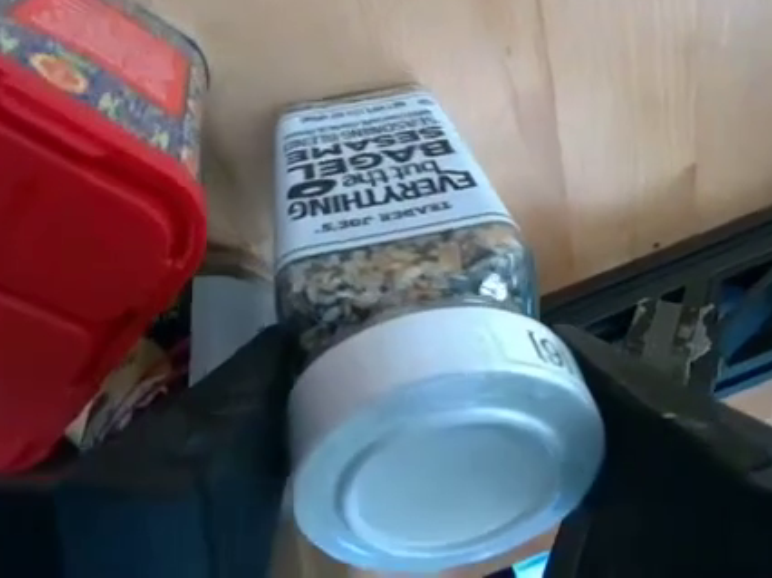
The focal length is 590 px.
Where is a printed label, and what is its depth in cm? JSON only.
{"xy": [383, 182], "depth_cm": 11.3}
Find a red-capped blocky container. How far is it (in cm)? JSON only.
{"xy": [4, 209], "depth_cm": 8.1}
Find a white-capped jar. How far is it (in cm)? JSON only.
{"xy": [446, 424], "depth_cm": 7.6}
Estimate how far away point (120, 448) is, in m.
0.062
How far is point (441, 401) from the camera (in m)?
0.075
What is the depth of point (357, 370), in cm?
7.7
